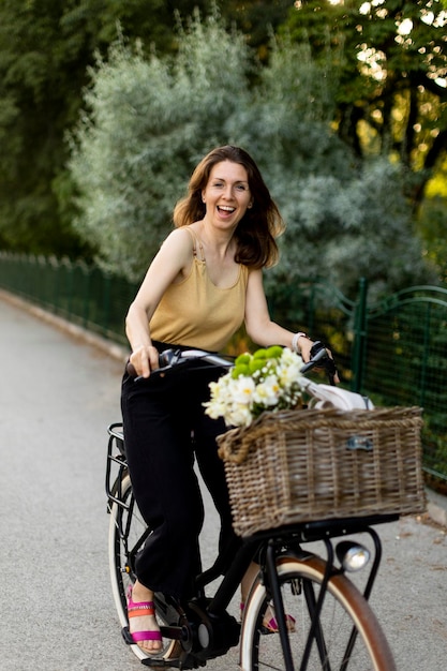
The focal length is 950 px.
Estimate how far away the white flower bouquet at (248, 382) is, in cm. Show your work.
Opposite edges: (202, 405), (303, 364)
Real span ≈ 30.1 cm
Span in pixels = √((303 − 202)² + (405 − 364)²) = 109 px
Depth = focal length × real span / span in pixels = 950 × 30.1 / 109 = 262.3 cm
